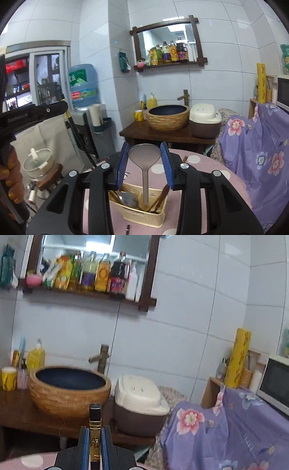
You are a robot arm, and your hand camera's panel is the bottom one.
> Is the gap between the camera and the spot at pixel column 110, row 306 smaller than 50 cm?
No
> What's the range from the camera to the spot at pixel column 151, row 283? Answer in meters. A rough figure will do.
1.15 m
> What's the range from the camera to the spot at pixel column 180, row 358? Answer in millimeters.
1316 mm
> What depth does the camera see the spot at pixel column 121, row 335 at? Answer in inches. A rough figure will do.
47 in
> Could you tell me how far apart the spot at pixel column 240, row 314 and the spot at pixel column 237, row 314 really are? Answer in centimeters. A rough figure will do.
3 cm
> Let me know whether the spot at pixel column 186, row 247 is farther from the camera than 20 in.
Yes
